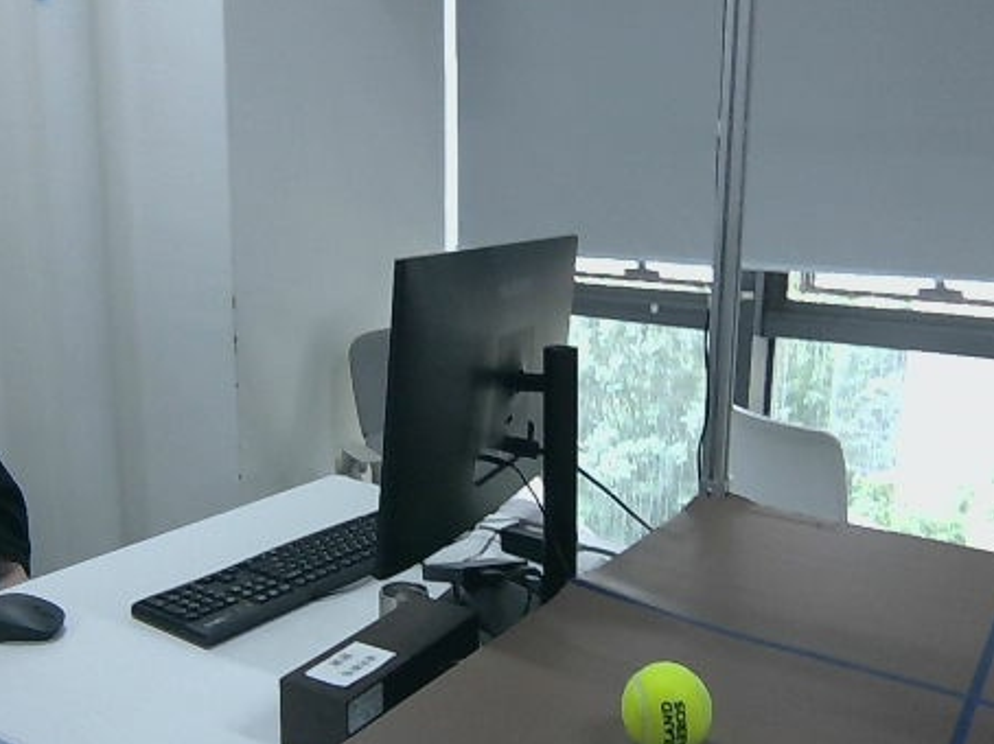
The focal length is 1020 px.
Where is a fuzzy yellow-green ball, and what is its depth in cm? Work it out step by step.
Pixel: (666, 705)
Opposite edges: (622, 710), (710, 710)
Span in pixels = 710 − 622 = 88 px
Physical span ≈ 6.5 cm
Depth = focal length × physical span / span in pixels = 1020 × 6.5 / 88 = 75.3 cm
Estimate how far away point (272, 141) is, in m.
2.350
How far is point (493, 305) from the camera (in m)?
1.144
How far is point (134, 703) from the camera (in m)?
1.016
